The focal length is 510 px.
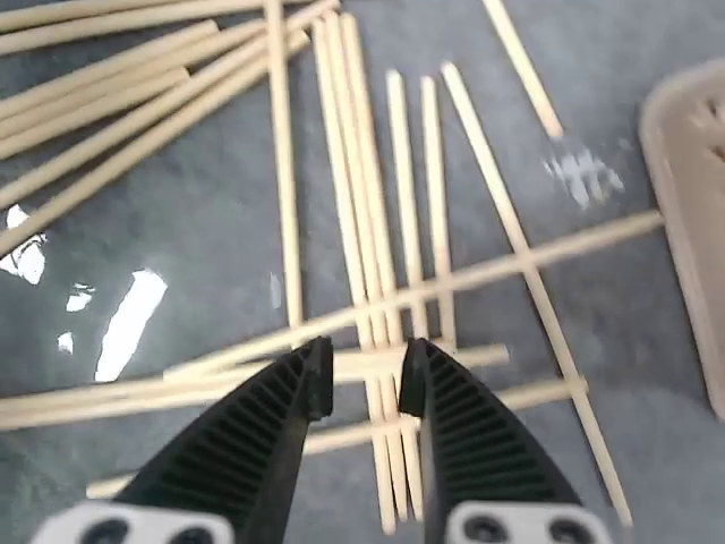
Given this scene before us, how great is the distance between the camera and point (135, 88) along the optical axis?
181 mm

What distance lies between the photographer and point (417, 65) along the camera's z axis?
0.192 metres

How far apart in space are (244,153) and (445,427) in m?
0.134

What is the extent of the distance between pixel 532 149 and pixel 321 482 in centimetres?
15.6

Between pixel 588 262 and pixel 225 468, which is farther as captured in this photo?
pixel 588 262

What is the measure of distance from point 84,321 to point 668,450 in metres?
0.239

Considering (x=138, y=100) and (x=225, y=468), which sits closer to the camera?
(x=225, y=468)

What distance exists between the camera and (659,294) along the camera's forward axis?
20.7cm

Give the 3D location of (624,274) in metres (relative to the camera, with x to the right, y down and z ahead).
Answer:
(0.100, 0.001, 0.206)

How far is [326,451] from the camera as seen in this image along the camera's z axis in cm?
20.4

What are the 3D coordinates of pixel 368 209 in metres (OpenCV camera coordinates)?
(-0.002, -0.024, 0.194)

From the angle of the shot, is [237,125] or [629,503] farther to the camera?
[629,503]

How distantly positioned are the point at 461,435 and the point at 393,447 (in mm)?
114

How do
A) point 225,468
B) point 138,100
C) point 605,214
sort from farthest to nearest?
1. point 605,214
2. point 138,100
3. point 225,468

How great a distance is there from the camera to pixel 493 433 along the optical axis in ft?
0.308

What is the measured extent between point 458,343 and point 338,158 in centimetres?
8.6

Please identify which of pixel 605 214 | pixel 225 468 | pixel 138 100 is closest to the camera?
pixel 225 468

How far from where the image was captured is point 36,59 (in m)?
0.182

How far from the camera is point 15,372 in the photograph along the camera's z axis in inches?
7.55

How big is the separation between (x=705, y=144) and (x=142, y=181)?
0.646 ft

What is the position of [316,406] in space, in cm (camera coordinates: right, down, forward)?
(-1.3, 3.1, 11.7)

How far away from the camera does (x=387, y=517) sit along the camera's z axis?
206mm

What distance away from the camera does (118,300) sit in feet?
0.631
